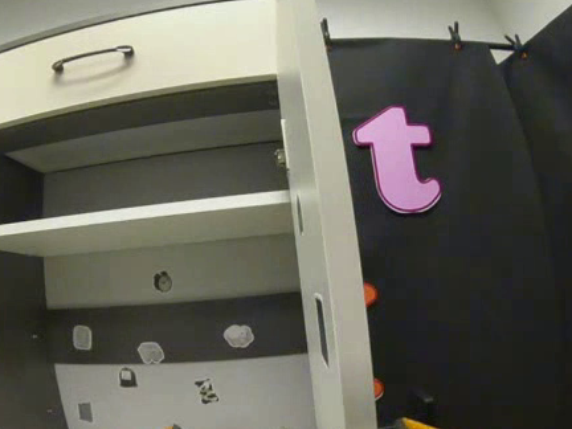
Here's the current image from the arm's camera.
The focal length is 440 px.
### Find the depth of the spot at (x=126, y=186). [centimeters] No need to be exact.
The spot at (x=126, y=186) lies at roughly 74 centimeters from the camera.

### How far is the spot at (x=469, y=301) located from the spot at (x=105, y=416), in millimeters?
A straight line from the spot at (x=469, y=301) to the spot at (x=105, y=416) would be 800 millimeters long.

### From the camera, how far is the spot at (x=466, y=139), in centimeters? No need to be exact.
The spot at (x=466, y=139) appears at a camera distance of 95 centimeters.

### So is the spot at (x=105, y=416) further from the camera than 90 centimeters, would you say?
No

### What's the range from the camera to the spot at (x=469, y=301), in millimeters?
The spot at (x=469, y=301) has a depth from the camera of 853 millimeters.

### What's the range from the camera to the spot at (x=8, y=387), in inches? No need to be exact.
The spot at (x=8, y=387) lies at roughly 20 inches from the camera.

